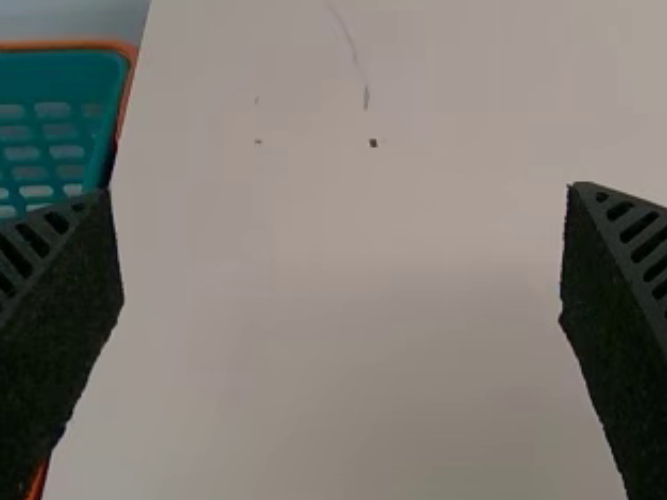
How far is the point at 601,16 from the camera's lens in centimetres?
47.1

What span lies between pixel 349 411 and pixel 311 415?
15mm

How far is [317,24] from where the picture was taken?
18.95 inches

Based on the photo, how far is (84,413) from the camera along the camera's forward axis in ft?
1.087

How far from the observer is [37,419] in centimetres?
11.2

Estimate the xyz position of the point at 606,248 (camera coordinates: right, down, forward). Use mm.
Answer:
(38, 0, 113)

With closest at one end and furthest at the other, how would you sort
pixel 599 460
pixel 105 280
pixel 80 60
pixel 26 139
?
pixel 105 280 < pixel 599 460 < pixel 80 60 < pixel 26 139

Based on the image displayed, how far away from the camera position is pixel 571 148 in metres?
0.405

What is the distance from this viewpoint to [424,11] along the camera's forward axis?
19.03 inches

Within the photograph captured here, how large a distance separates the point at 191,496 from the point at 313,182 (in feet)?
0.520

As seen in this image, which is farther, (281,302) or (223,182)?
(223,182)

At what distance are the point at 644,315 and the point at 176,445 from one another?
0.251m

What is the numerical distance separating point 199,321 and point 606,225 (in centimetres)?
25.9

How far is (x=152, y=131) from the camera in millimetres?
430

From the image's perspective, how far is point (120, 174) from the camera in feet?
1.354

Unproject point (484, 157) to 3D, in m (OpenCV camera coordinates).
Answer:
(0.074, -0.046, 0.406)

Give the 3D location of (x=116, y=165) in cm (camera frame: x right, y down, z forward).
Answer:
(-10.6, -4.2, 41.6)

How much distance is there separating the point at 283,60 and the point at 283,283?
0.153 metres

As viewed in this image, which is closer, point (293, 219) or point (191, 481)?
point (191, 481)

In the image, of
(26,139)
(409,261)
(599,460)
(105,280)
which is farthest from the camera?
(26,139)

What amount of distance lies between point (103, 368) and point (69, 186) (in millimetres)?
326

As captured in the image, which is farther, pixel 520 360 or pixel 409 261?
pixel 409 261

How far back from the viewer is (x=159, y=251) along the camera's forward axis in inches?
14.99
